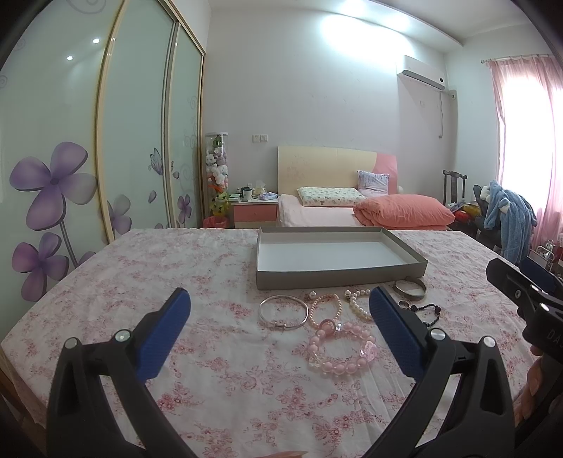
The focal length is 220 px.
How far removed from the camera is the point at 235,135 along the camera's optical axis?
2.231 metres

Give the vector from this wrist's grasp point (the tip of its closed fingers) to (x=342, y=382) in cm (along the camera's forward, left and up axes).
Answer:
(4.6, -6.4, -12.3)

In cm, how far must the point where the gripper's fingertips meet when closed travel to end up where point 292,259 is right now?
30.8

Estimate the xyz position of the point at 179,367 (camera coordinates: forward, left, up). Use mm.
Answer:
(183, 111, -151)

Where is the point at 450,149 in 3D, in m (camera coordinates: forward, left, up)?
(2.363, -2.582, 1.213)

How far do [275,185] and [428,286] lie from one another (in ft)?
7.323

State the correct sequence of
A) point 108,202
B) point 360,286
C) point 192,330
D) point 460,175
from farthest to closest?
point 460,175 > point 108,202 > point 360,286 > point 192,330

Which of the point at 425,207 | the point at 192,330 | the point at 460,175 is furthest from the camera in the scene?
the point at 460,175

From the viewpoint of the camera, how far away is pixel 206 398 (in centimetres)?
15.2

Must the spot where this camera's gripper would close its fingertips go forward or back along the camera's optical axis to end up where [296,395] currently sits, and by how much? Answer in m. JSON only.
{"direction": "forward", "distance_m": 0.034}

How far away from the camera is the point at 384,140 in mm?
2324

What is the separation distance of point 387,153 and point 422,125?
2.554 ft

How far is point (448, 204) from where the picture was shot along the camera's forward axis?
211.2cm

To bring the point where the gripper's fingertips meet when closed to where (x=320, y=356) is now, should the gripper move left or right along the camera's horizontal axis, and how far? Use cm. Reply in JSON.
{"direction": "right", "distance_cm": 4.5}

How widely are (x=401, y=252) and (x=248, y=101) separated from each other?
91.78 inches

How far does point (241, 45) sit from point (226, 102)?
795 millimetres

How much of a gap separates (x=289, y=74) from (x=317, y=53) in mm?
481

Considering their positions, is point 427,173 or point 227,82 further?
point 427,173

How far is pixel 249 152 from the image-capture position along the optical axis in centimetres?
230.7

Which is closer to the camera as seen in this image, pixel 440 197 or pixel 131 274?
pixel 131 274

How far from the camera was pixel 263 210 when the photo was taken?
7.097 feet

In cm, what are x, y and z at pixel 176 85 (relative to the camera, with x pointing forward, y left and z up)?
(139.0, 89.5, 123.7)

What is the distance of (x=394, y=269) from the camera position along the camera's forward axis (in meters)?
0.341

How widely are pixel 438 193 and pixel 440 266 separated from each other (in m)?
3.030

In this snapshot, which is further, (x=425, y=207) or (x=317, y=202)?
(x=317, y=202)

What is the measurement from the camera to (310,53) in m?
1.924

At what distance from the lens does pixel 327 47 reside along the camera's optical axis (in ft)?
6.229
